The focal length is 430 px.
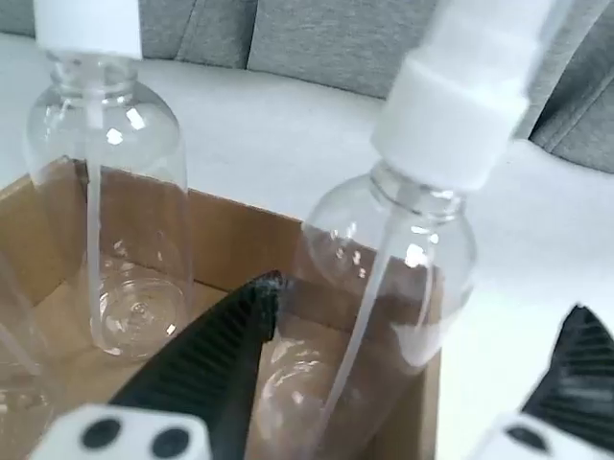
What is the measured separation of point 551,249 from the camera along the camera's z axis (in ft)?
0.85

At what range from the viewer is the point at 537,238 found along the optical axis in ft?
0.87

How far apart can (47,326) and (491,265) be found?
0.22 m

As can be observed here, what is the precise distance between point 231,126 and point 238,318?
0.760ft

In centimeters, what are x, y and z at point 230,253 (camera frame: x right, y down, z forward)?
(-3.6, 1.0, 18.4)

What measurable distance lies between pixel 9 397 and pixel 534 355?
0.21m

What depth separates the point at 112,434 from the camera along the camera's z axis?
0.07 meters

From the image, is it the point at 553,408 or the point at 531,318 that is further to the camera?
the point at 531,318

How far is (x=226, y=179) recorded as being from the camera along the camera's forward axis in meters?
0.27

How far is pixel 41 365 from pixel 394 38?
28.1cm

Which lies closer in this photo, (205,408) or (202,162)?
(205,408)

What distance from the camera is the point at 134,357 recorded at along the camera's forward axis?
6.63 inches

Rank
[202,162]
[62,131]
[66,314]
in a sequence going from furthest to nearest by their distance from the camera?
1. [202,162]
2. [66,314]
3. [62,131]

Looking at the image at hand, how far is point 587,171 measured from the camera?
33.9cm

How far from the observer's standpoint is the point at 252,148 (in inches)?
11.67

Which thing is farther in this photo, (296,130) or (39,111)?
(296,130)

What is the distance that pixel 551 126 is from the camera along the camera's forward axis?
33.2cm

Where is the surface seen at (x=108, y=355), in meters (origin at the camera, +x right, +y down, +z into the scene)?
(-0.079, 0.048, 0.166)

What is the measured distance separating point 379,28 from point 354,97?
8.4 centimetres

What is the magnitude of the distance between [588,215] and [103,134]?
11.81 inches

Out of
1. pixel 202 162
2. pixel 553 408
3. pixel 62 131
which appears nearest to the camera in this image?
pixel 553 408

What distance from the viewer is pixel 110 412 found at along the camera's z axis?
0.248 feet

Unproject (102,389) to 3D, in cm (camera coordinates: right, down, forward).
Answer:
(-7.7, 5.7, 15.6)
